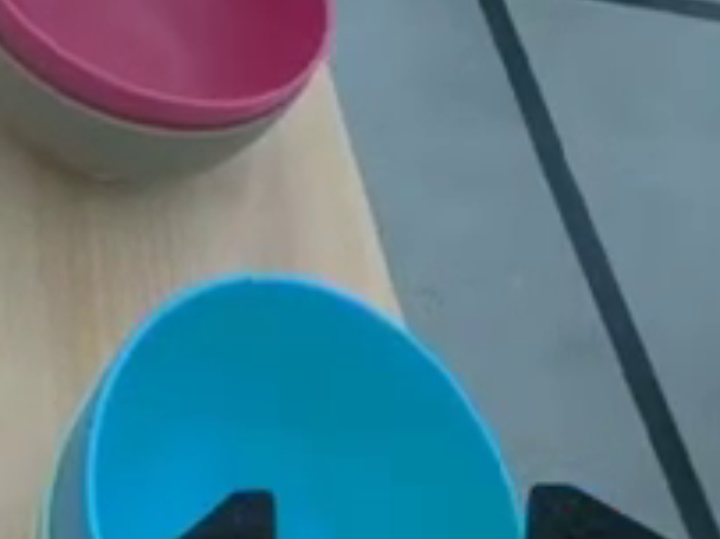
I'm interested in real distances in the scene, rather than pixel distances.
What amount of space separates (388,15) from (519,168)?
410mm

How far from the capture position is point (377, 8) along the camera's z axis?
2.320 meters

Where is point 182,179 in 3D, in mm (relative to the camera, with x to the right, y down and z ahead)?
(-80, -40, 513)

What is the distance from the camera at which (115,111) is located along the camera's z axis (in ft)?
1.374

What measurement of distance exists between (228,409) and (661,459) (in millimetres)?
1707

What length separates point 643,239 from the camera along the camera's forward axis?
2266 millimetres

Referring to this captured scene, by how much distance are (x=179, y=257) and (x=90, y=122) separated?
0.083 metres

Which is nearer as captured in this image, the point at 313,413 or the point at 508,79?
the point at 313,413

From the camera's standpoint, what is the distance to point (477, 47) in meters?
2.387

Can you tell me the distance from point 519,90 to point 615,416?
73.8 cm

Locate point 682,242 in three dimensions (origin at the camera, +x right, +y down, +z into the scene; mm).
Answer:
(629, -49, 2313)

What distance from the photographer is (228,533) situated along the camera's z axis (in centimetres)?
9.0

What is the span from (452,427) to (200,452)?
8.1 centimetres

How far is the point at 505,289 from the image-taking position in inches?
79.75

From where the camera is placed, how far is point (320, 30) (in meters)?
0.470

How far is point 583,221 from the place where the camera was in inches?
87.21

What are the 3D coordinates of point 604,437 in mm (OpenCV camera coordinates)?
(403, 282, 1931)

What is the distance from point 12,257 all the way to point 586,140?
6.617 ft

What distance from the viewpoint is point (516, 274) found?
80.97 inches
